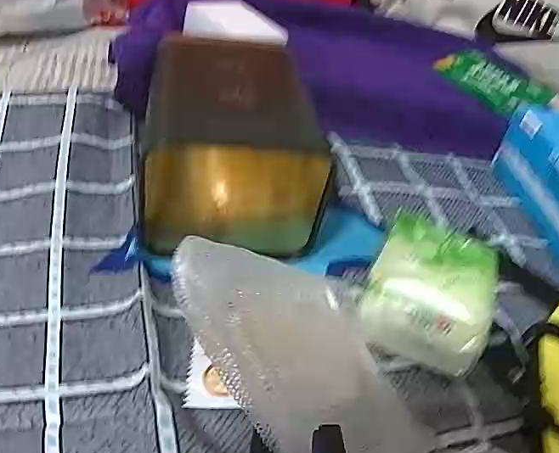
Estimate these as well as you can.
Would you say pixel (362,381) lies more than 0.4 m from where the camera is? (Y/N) N
